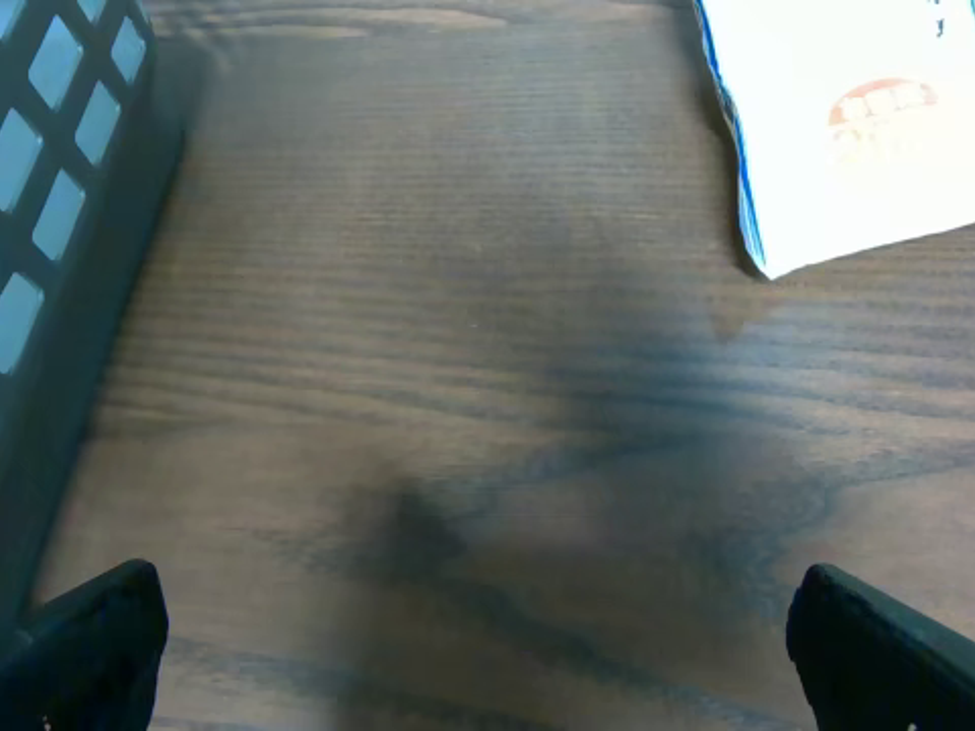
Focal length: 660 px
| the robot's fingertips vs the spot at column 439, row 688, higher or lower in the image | Higher. |
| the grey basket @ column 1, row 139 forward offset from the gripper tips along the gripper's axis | 9.9 cm. |
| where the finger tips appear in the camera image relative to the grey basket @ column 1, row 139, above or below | Below. |
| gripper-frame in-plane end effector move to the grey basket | Left by 11.6 cm and up by 5.2 cm. |
